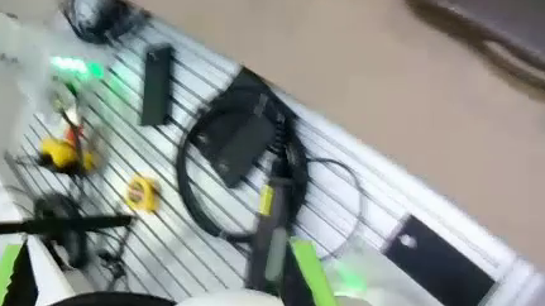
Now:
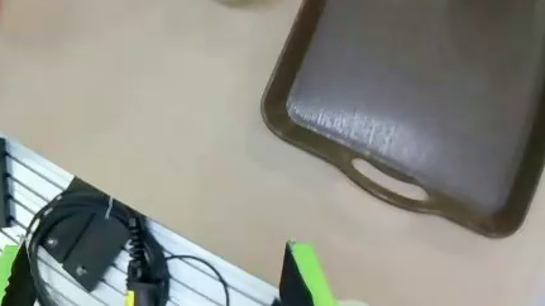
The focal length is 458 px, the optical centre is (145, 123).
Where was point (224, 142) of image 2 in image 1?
[363, 21]
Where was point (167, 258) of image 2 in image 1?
[308, 160]
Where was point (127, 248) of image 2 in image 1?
[270, 148]
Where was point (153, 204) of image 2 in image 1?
[294, 79]
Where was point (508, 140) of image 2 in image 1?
out of view
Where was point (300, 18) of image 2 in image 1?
out of view
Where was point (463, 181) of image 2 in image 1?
out of view
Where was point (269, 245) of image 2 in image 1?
[398, 123]
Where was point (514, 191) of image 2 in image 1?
out of view
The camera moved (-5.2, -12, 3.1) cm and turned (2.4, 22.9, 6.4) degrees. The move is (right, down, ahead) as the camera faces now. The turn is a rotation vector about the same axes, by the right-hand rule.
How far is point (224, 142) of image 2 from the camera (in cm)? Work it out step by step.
In image 1: (363, 21)
Lens distortion: too large to triangulate
Depth by eye ≈ 46.0 cm
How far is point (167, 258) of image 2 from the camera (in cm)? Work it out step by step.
In image 1: (308, 160)
Lens distortion: too large to triangulate
Depth by eye ≈ 62.0 cm
